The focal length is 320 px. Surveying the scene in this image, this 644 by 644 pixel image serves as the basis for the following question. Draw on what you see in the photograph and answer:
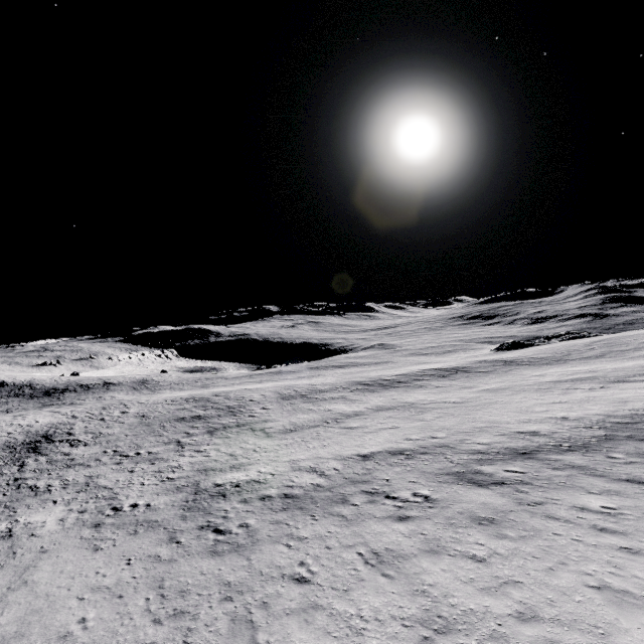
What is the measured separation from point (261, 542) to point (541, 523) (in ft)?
32.4

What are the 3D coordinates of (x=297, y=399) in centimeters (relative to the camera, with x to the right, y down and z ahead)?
(-330, 1044, 4309)

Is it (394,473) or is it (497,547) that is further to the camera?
(394,473)

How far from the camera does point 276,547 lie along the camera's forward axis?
11.8m

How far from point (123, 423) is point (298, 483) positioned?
31.0 m

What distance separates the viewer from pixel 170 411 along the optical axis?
1670 inches

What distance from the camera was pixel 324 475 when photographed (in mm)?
17906

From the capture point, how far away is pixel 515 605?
25.4 ft

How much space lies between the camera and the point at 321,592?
9.23m

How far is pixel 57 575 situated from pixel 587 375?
43.9 m

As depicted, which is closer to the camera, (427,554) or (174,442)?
(427,554)

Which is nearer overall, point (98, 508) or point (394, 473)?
point (394, 473)

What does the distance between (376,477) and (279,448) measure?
1084 centimetres

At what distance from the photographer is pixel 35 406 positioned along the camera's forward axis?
237 feet

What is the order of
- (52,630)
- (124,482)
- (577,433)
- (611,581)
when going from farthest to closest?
(124,482), (577,433), (52,630), (611,581)

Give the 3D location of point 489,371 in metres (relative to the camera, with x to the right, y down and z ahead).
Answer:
(24.29, 7.22, 46.69)

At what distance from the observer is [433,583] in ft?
29.1

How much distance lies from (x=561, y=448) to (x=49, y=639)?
21210mm

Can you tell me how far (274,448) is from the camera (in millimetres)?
25312

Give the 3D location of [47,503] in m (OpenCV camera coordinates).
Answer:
(-17.67, 11.70, 20.75)

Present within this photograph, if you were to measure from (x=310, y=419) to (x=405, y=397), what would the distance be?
39.0ft

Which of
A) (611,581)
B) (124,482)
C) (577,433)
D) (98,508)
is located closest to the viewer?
(611,581)

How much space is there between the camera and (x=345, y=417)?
32.3 meters
